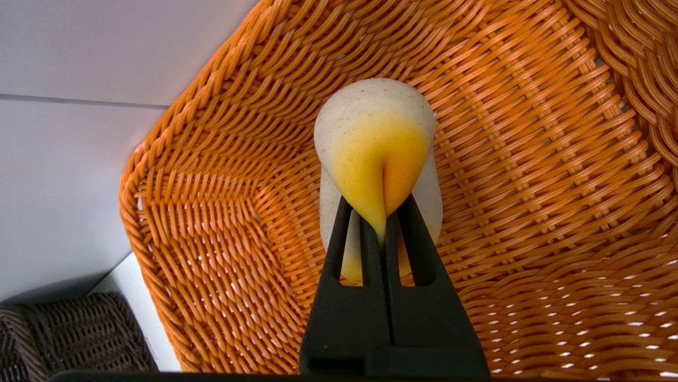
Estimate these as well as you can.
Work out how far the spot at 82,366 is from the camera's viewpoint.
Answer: 34.0 cm
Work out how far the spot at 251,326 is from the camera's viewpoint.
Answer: 23.5 cm
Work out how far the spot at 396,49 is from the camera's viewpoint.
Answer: 17.9 cm
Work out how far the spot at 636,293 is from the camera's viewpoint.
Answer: 13.0 cm
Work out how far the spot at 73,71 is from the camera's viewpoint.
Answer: 13.6 cm
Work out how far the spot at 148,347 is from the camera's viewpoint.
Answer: 40.5 cm
